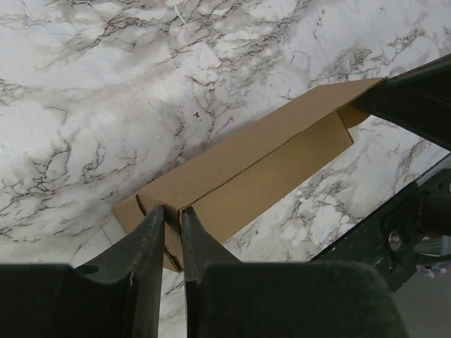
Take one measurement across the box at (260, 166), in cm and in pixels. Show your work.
Physical size ≈ 5.5 cm
Opposite edges: (239, 132), (281, 198)
Apparent size = sqrt((281 - 239)^2 + (198 - 132)^2) = 78 px
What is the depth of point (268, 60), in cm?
33.3
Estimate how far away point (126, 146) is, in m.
0.26
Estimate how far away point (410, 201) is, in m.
0.45
